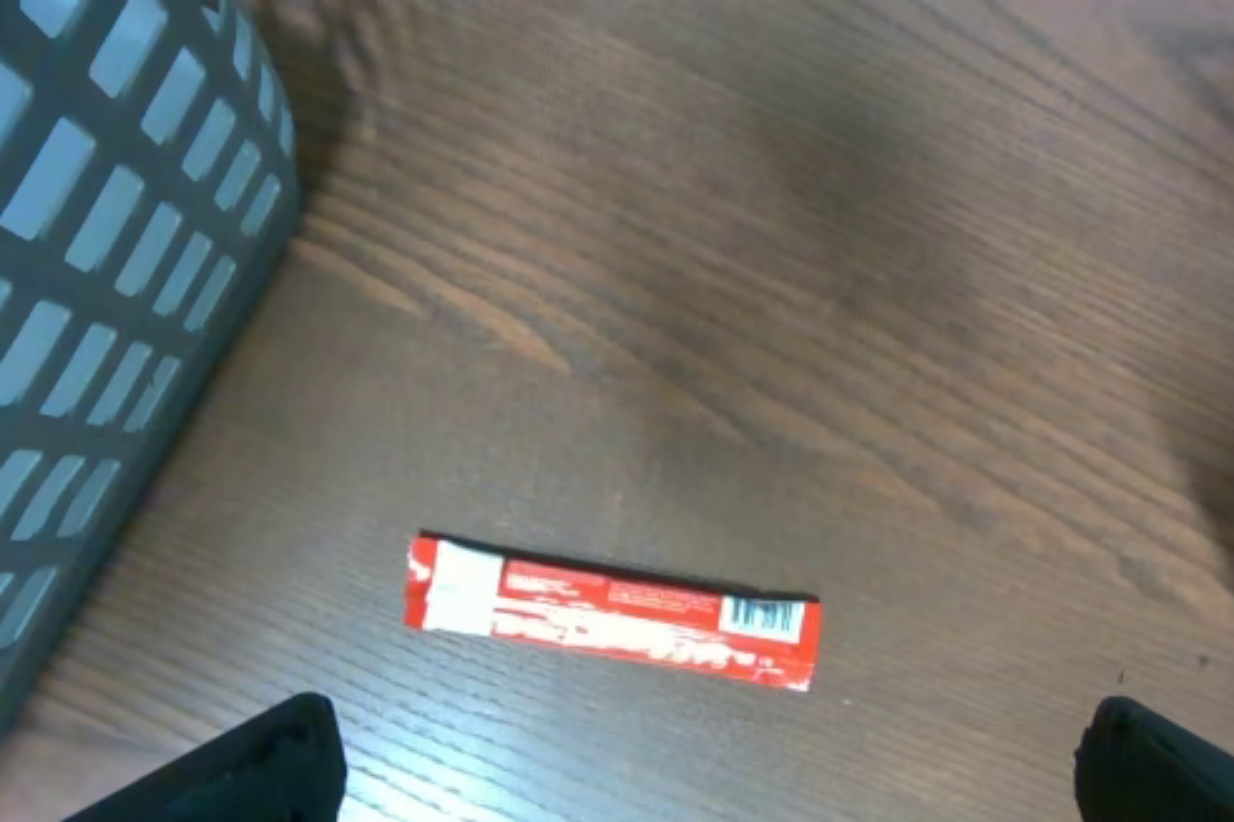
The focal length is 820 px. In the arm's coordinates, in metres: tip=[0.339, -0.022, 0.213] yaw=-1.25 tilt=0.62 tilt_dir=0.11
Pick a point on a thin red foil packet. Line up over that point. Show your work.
Thin red foil packet: pixel (606, 612)
Where the gripper would land: (616, 628)
Error right in the picture: about -0.004 m
Error up in the picture: about 0.007 m
Picture right, in the arm's axes = (cos(yaw), sin(yaw)) = (cos(-1.25), sin(-1.25)) = (0.315, -0.949)
Picture up, in the arm's axes = (-sin(yaw), cos(yaw)) = (0.949, 0.315)
Move = error right * picture right + error up * picture up = -0.004 * (0.315, -0.949) + 0.007 * (0.949, 0.315) = (0.005, 0.006) m
Target = tip + move = (0.339, -0.022) + (0.005, 0.006) = (0.344, -0.016) m
Length of the move = sqrt(0.005^2 + 0.006^2) = 0.008 m
Lined up already (within 0.02 m)? 0.008 < 0.02, so yes
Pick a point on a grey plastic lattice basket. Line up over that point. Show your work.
Grey plastic lattice basket: pixel (99, 174)
Where the gripper would land: (616, 628)
Error right in the picture: about -0.132 m
Error up in the picture: about 0.114 m
Picture right, in the arm's axes = (cos(yaw), sin(yaw)) = (cos(-1.25), sin(-1.25)) = (0.315, -0.949)
Picture up, in the arm's axes = (-sin(yaw), cos(yaw)) = (0.949, 0.315)
Move = error right * picture right + error up * picture up = -0.132 * (0.315, -0.949) + 0.114 * (0.949, 0.315) = (0.067, 0.161) m
Target = tip + move = (0.339, -0.022) + (0.067, 0.161) = (0.406, 0.139) m
Length of the move = sqrt(0.067^2 + 0.161^2) = 0.174 m
Lined up already (within 0.02 m)? 0.174 >= 0.02, so no
